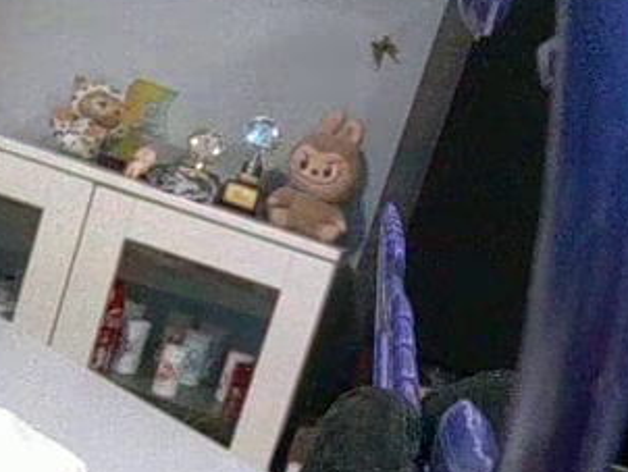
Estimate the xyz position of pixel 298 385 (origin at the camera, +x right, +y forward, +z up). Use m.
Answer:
(-0.024, 1.257, -0.227)

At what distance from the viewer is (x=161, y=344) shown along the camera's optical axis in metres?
1.36

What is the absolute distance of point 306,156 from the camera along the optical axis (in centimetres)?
152.4

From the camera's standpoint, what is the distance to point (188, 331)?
4.467ft

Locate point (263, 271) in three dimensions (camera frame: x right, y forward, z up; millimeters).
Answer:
(-75, 1248, -54)

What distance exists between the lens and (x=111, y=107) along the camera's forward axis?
1619 mm

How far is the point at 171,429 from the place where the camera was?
2.394 feet

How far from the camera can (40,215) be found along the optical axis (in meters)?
1.39

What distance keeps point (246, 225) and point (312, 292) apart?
14.0 centimetres

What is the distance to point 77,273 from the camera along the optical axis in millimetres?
1279

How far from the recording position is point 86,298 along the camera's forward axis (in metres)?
1.28

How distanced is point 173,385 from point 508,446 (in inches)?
51.58

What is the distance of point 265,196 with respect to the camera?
1.58m

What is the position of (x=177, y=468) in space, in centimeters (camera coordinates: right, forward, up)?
(-10.5, 63.4, -17.9)
